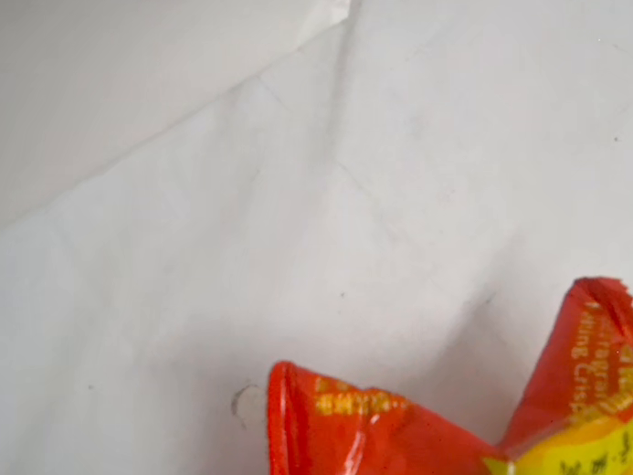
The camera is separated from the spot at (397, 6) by 158 millimetres.
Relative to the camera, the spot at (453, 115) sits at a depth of 154 millimetres.
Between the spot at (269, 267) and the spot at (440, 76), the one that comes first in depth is the spot at (269, 267).
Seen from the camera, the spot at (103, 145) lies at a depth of 115 millimetres.
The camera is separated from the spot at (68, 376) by 105 millimetres.
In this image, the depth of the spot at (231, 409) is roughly 111 millimetres.
